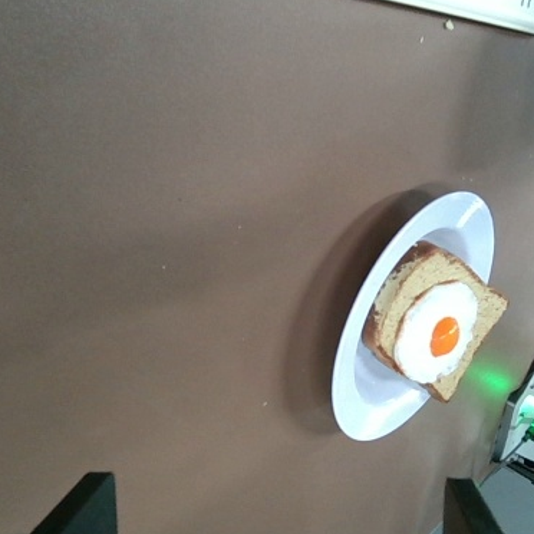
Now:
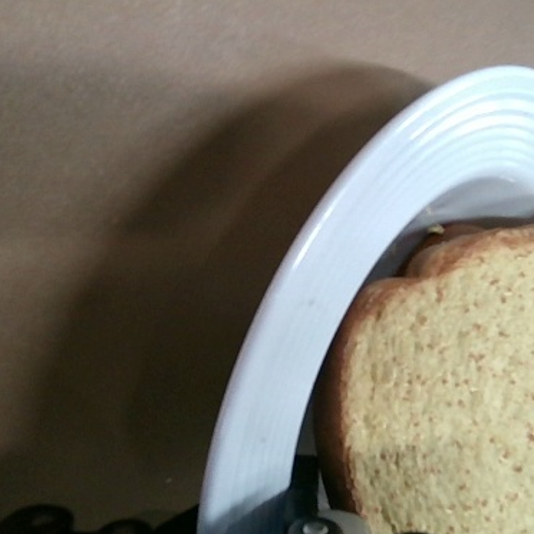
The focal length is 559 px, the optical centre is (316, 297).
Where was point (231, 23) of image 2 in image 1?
[334, 144]
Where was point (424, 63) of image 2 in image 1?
[406, 122]
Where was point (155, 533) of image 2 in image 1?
on the gripper
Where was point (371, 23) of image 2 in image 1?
[382, 118]
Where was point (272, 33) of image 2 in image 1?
[347, 140]
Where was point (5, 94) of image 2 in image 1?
[275, 195]
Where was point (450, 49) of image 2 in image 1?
[417, 111]
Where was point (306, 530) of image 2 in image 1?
on the gripper
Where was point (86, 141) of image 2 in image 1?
[294, 201]
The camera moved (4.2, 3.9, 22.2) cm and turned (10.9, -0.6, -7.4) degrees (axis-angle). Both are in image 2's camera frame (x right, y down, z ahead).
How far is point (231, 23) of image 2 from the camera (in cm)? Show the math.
In image 1: (334, 144)
Lens distortion: small
With the camera's turn undone = (334, 144) rotated by (-10.9, 0.6, 7.4) degrees = (351, 257)
Disparity in y = 257 - 23 = 234 px
Pixels from centre = 257 - 297 = -40 px
Depth = (focal length * move down - pixels from centre * move ahead) / disparity = (559 * 3.9 - (-40) * 22.2) / 234 = (2180.1 - (-888)) / 234 = 3068.1 / 234 = 13.1 cm
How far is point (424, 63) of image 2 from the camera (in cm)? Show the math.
In image 1: (406, 122)
Lens distortion: small
With the camera's turn undone = (406, 122) rotated by (-10.9, 0.6, 7.4) degrees = (423, 246)
Disparity in y = 246 - 63 = 183 px
Pixels from centre = 246 - 297 = -51 px
Depth = (focal length * move down - pixels from centre * move ahead) / disparity = (559 * 3.9 - (-51) * 22.2) / 183 = (2180.1 - (-1132.2)) / 183 = 3312.3 / 183 = 18.1 cm
